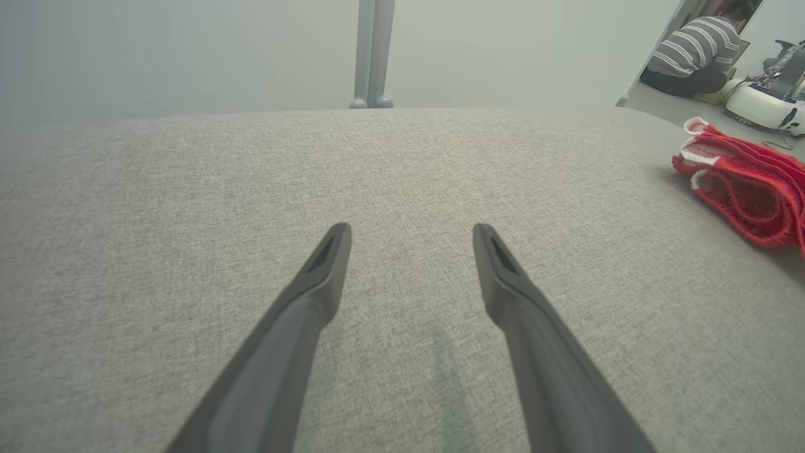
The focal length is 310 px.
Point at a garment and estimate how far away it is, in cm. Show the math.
Location: (700, 46)
Edge pixels: (690, 22), (695, 71)
Size in the image = sqrt((695 - 690)^2 + (71 - 22)^2) = 49 px
Real size: about 30.7 cm
Distance from the camera = focal length * real size / size in the image = 310 * 30.7 / 49 = 194.2 cm
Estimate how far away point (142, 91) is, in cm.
46.1
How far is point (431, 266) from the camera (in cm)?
15.6
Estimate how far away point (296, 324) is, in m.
0.072
